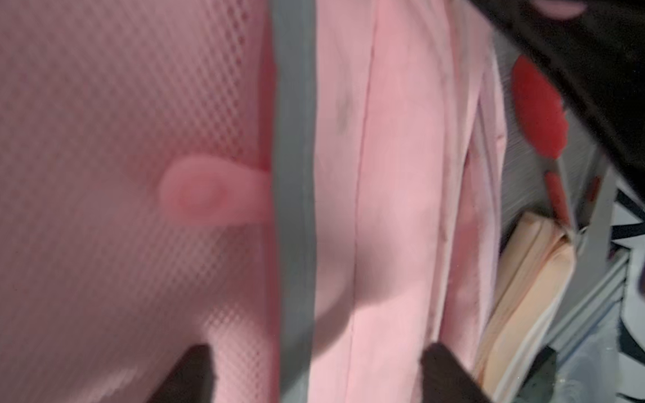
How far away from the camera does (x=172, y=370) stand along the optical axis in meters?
0.085

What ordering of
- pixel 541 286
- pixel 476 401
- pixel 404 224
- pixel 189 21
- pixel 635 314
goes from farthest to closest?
pixel 635 314 → pixel 541 286 → pixel 404 224 → pixel 476 401 → pixel 189 21

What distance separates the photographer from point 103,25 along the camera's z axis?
54mm

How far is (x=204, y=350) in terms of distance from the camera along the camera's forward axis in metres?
0.089

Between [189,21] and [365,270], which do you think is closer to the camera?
[189,21]

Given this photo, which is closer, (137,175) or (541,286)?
(137,175)

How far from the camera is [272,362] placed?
105 millimetres

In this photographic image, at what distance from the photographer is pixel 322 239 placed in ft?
0.315

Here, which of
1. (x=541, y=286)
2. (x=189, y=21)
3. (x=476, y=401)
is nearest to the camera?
(x=189, y=21)

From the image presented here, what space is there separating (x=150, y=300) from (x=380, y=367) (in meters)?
0.086

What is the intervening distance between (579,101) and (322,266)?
0.075 metres

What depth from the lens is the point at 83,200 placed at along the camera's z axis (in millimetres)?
66

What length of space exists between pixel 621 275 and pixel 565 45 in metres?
0.615

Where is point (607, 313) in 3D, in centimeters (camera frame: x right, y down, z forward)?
(40.3, 14.4, 57.4)

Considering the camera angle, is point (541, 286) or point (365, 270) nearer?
point (365, 270)

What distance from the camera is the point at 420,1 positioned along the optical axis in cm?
8.3

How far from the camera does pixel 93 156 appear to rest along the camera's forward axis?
64 millimetres

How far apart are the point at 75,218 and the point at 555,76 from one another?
0.110 meters

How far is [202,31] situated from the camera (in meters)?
0.061

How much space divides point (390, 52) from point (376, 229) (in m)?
0.046

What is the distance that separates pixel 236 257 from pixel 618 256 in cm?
62.3

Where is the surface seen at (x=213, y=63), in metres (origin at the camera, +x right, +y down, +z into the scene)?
(-0.019, -0.023, 0.064)

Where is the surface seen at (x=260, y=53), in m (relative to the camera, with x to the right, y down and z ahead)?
(-0.011, -0.025, 0.066)
